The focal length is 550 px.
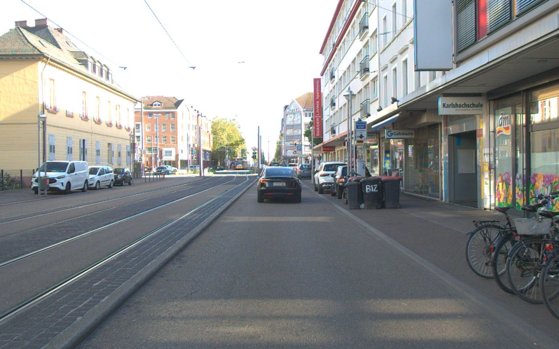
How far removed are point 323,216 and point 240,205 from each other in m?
5.27

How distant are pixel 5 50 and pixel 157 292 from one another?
1484 inches

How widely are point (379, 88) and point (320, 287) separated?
28078 mm

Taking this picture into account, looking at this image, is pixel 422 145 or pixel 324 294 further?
pixel 422 145

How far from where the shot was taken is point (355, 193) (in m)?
19.2

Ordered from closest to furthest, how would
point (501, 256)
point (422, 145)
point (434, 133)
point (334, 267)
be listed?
point (501, 256)
point (334, 267)
point (434, 133)
point (422, 145)

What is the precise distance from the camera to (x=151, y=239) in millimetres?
10885

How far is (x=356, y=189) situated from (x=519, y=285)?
13126mm

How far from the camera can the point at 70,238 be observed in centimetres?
1116

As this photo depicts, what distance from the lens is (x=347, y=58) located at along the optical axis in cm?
4810

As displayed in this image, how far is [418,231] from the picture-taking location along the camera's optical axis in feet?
40.6

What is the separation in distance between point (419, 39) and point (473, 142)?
430 centimetres

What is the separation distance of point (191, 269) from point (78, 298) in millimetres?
2136

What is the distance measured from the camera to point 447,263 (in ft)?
27.7

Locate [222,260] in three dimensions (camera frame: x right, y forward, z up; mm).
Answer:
(-923, 8880, -1331)

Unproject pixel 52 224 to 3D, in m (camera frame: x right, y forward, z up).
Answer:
(-5.82, 14.15, -1.22)

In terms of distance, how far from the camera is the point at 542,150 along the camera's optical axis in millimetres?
13378

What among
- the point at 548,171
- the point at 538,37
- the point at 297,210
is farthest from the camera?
the point at 297,210

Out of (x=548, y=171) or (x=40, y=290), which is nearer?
(x=40, y=290)

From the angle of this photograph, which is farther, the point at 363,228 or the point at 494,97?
the point at 494,97

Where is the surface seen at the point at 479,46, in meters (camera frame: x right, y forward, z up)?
(6.18, 16.70, 3.79)

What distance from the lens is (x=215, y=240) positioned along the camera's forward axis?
36.8 ft

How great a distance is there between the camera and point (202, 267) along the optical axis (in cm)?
830
